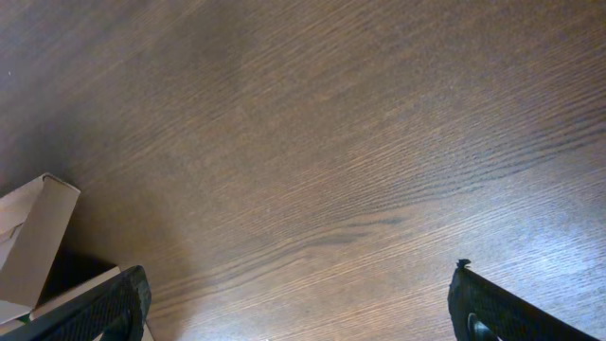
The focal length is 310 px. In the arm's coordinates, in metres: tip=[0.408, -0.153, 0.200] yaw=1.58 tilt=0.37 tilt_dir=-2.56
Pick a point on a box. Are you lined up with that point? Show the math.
Box: at (36, 206)
Spot straight below the gripper: (345, 180)
Gap right in the picture ≈ -0.305 m
Gap up in the picture ≈ -0.032 m
Picture right, in the arm's axes = (cos(yaw), sin(yaw)) = (cos(1.58), sin(1.58)) = (-0.009, 1.000)
Picture up, in the arm's axes = (-sin(yaw), cos(yaw)) = (-1.000, -0.009)
Move = gap right · picture right + gap up · picture up = -0.305 · (-0.009, 1.000) + (-0.032) · (-1.000, -0.009) = (0.035, -0.305) m
New position = tip + move = (0.408, -0.153) + (0.035, -0.305) = (0.443, -0.458) m
Length of the move = √(0.035² + (-0.305)²) = 0.307 m
Lined up (within 0.02 m)? 0.307 ≥ 0.02, so no
